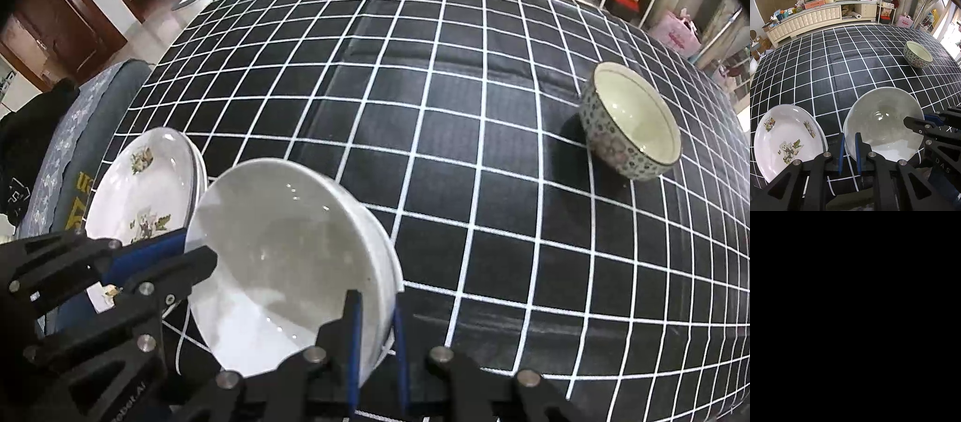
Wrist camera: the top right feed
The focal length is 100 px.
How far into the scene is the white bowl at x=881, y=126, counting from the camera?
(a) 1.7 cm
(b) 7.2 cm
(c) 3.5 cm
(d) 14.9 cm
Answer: d
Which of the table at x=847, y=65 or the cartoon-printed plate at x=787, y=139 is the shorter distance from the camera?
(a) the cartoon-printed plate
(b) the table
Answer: a
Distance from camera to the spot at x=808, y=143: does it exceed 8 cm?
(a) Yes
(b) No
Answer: a
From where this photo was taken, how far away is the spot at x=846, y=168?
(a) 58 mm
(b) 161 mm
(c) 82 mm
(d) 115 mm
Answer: b
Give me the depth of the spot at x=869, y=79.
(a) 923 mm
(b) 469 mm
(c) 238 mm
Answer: c
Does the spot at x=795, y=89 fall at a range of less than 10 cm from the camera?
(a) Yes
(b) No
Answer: b
